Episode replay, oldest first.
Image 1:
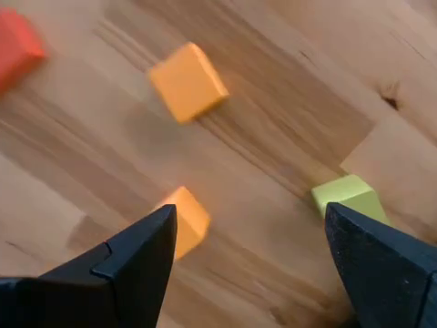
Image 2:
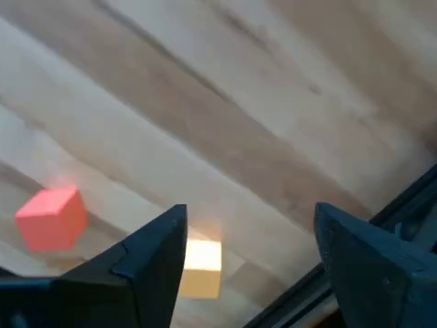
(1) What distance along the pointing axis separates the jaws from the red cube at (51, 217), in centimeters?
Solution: 6.9 cm
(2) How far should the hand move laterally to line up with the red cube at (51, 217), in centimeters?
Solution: 12.3 cm left
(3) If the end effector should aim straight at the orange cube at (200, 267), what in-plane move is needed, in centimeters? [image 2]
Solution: 2.9 cm left and 8.7 cm down
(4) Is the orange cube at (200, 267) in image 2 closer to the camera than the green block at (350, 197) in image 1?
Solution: no
